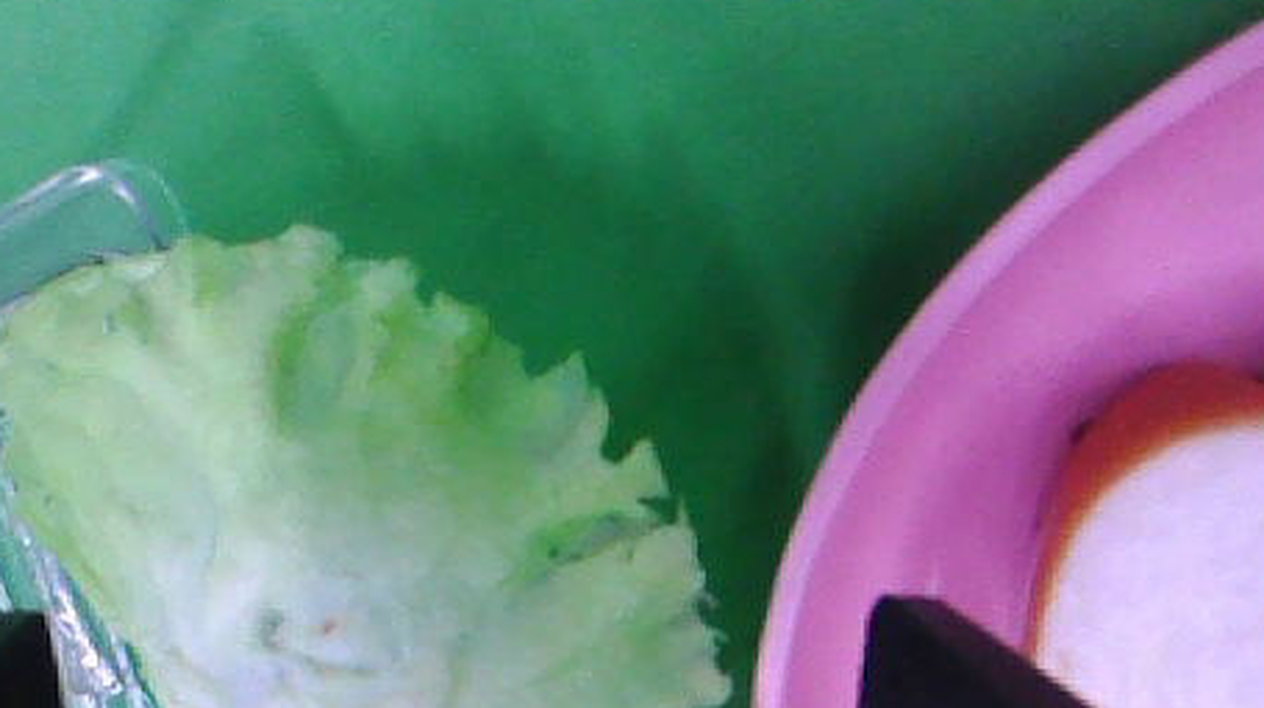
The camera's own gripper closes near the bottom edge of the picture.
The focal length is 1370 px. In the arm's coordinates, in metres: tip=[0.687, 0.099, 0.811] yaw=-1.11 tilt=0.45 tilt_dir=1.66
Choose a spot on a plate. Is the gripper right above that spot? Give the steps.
Plate: at (1190, 237)
Where the gripper would land: (574, 574)
Gap right in the image ≈ 0.058 m
Gap up in the image ≈ 0.038 m
Image right, in the arm's axes = (cos(yaw), sin(yaw)) = (cos(-1.11), sin(-1.11)) = (0.445, -0.896)
Image up, in the arm's axes = (-sin(yaw), cos(yaw)) = (0.896, 0.445)
Move = gap right * image right + gap up * image up = 0.058 * (0.445, -0.896) + 0.038 * (0.896, 0.445) = (0.060, -0.035) m
New position = tip + move = (0.687, 0.099) + (0.060, -0.035) = (0.747, 0.064) m
Distance to move = sqrt(0.060^2 + (-0.035)^2) = 0.069 m
Lined up (within 0.02 m)? 0.069 >= 0.02, so no
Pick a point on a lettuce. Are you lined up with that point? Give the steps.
Lettuce: at (423, 645)
Where the gripper would land: (574, 574)
Gap right in the image ≈ -0.016 m
Gap up in the image ≈ -0.010 m
Image right, in the arm's axes = (cos(yaw), sin(yaw)) = (cos(-1.11), sin(-1.11)) = (0.445, -0.896)
Image up, in the arm's axes = (-sin(yaw), cos(yaw)) = (0.896, 0.445)
Move = gap right * image right + gap up * image up = -0.016 * (0.445, -0.896) + (-0.010) * (0.896, 0.445) = (-0.016, 0.010) m
New position = tip + move = (0.687, 0.099) + (-0.016, 0.010) = (0.671, 0.109) m
Distance to move = sqrt((-0.016)^2 + 0.010^2) = 0.019 m
Lined up (within 0.02 m)? 0.019 < 0.02, so yes
